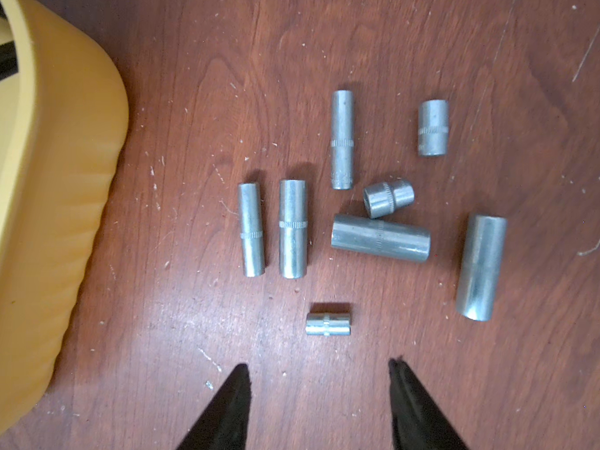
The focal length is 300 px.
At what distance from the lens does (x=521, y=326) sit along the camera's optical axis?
5.77 inches

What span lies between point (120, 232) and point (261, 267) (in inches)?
3.44

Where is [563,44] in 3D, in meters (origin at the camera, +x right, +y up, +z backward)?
(0.125, 0.080, -0.127)

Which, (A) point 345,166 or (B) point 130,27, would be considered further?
(B) point 130,27

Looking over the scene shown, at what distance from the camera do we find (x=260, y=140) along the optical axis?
161 mm

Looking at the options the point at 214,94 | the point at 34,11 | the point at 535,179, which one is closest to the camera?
the point at 34,11

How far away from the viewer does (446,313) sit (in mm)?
153

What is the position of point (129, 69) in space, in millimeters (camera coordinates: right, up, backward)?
(-93, 80, -171)

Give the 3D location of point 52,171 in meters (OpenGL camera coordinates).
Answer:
(-0.099, 0.021, -0.129)

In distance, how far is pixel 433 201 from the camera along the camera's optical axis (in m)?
0.148

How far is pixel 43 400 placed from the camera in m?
0.207

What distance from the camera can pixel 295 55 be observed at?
0.501ft

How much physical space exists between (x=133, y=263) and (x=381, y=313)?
0.473ft

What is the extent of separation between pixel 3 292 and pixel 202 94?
117 millimetres

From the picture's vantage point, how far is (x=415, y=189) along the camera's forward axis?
149mm

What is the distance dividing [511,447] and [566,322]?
0.229 feet

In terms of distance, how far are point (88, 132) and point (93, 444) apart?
18.2cm

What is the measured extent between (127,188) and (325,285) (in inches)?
4.87

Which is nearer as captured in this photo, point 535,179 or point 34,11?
point 34,11

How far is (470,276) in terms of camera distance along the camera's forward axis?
5.38 inches

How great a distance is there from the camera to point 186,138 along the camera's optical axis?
16.9 cm

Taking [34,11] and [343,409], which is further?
[343,409]

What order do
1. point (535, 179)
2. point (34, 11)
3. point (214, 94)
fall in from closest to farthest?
point (34, 11) → point (535, 179) → point (214, 94)
